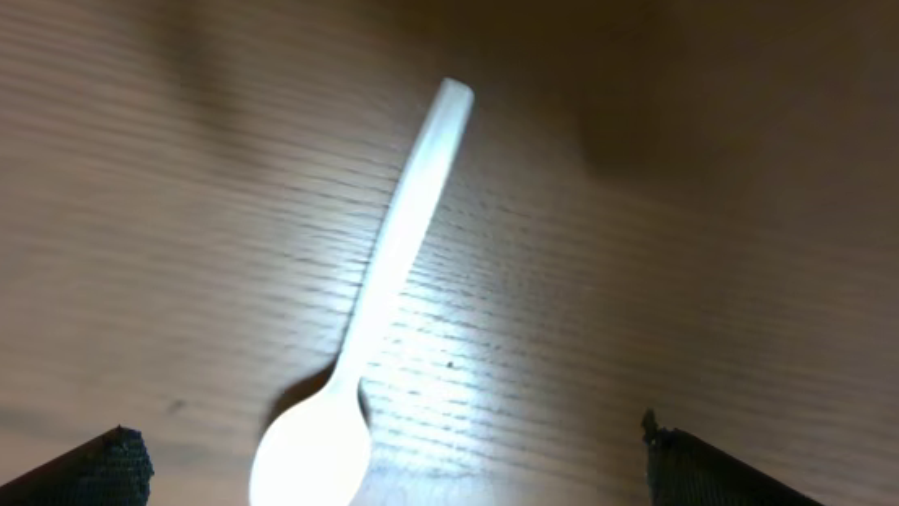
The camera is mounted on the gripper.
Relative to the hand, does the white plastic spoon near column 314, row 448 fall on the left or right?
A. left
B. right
A. left
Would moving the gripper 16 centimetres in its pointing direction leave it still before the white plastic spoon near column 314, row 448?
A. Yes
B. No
B. No
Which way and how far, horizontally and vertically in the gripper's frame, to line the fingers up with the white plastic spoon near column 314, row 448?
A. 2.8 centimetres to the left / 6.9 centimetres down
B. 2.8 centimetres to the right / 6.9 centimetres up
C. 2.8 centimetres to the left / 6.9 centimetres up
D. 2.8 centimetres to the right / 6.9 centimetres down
A. 2.8 centimetres to the left / 6.9 centimetres down
